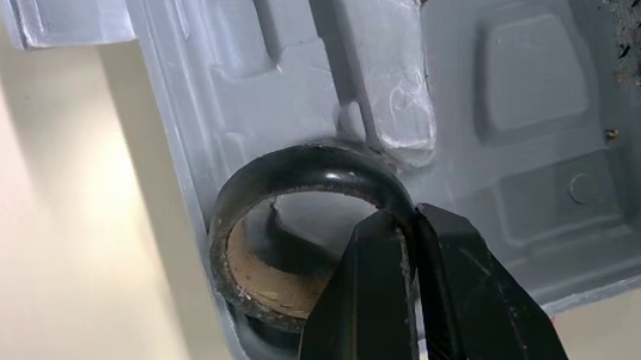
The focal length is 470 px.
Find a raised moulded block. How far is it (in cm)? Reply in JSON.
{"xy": [380, 41], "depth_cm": 10.8}
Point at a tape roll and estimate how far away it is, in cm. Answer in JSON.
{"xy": [278, 174], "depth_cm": 8.2}
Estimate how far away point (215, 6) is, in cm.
11.3
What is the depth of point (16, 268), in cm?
12.2
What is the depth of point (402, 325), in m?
0.06
